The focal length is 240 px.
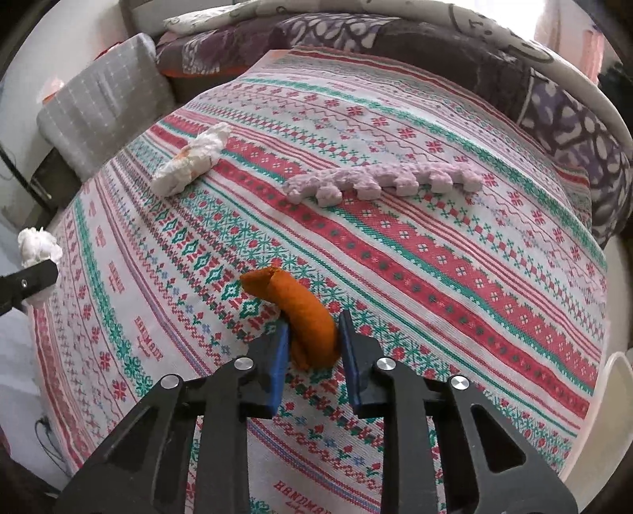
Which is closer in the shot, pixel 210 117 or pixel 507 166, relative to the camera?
pixel 507 166

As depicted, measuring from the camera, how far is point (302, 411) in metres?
0.106

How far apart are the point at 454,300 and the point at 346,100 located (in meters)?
0.220

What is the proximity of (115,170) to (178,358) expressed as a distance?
284 mm

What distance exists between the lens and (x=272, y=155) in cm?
19.8

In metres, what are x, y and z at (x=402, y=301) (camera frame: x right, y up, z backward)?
(0.048, -0.024, -0.129)

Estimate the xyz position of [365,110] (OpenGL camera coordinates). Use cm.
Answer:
(4.9, 14.9, -21.0)

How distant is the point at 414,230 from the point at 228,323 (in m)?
0.129

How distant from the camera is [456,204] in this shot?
156 millimetres

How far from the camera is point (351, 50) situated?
319 mm

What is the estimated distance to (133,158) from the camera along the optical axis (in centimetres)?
23.5

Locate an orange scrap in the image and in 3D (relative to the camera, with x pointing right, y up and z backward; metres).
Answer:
(301,312), at (-0.007, -0.024, -0.105)

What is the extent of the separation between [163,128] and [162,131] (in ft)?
0.035

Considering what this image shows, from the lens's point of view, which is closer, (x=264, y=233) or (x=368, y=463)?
(x=368, y=463)

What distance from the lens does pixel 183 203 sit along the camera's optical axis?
0.182m

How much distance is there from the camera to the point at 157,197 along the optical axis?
7.48 inches

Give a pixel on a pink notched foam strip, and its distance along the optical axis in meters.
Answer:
[380, 180], 0.161 meters

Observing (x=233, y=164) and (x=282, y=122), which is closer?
(x=233, y=164)

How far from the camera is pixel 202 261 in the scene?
153 mm
